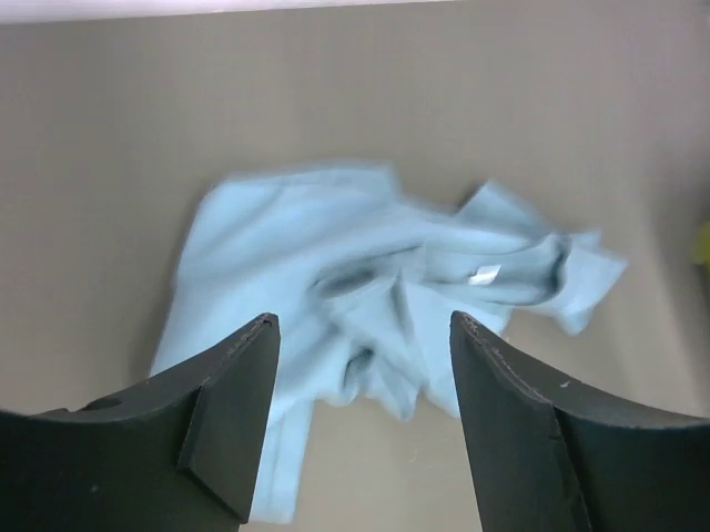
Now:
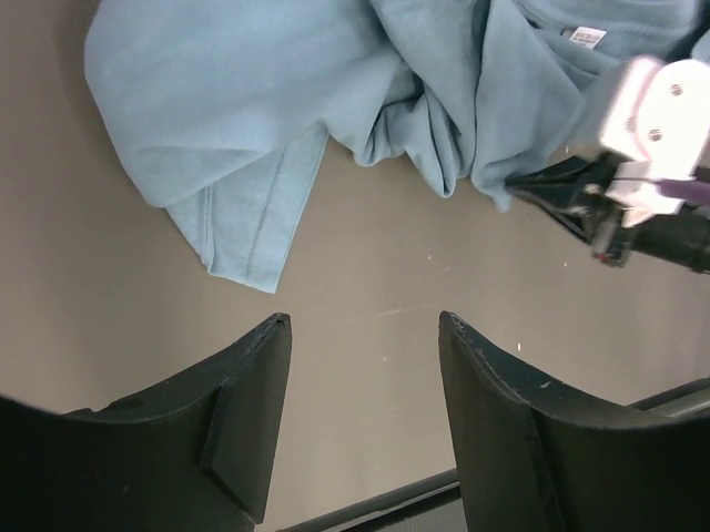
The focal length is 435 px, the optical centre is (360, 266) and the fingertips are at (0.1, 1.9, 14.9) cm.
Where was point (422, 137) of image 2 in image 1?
[377, 385]
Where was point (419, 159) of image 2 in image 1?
[379, 399]
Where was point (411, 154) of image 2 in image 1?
[372, 397]
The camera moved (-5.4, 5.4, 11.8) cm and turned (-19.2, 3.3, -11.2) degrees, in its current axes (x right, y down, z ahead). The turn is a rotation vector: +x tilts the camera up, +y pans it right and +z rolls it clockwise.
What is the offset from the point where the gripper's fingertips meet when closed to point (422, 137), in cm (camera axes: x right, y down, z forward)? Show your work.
Match in image 1: (377, 385)
Lens distortion: small
With the camera's turn undone = (377, 385) rotated by (19.2, -3.3, 11.2) degrees = (343, 236)
Parallax in y = 236 - 137 = 99 px
Pixels from centre = 236 - 266 = -30 px
Depth = (focal length * move down - pixels from centre * move ahead) / parallax = (435 * 5.4 - (-30) * 11.8) / 99 = (2349 - (-354)) / 99 = 2703 / 99 = 27.3 cm
Right of the camera = (x - centre x) * depth / focal length = (422 - 360) * 27.3 / 435 = 3.9 cm
Down from the camera = (y - centre y) * depth / focal length = (137 - 266) * 27.3 / 435 = -8.1 cm
From the fingertips = (right, down, depth) - fingertips = (3.9, -8.1, 27.3) - (0.1, 1.9, 14.9) = (3.8, -10.0, 12.4) cm
Is that point where the fingertips would close? no
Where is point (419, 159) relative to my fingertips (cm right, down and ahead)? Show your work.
Match in image 1: (379, 399)
Lens distortion: small
With the camera's turn undone = (379, 399) rotated by (19.2, -3.3, 11.2) degrees = (342, 249)
Parallax in y = 249 - 159 = 90 px
Pixels from centre = 249 - 266 = -17 px
Depth = (focal length * move down - pixels from centre * move ahead) / parallax = (435 * 5.4 - (-17) * 11.8) / 90 = (2349 - (-200.6)) / 90 = 2549.6 / 90 = 28.3 cm
Right of the camera = (x - centre x) * depth / focal length = (419 - 360) * 28.3 / 435 = 3.8 cm
Down from the camera = (y - centre y) * depth / focal length = (159 - 266) * 28.3 / 435 = -7.0 cm
From the fingertips = (right, down, depth) - fingertips = (3.8, -7.0, 28.3) - (0.1, 1.9, 14.9) = (3.7, -8.9, 13.4) cm
Is that point where the fingertips would close? no
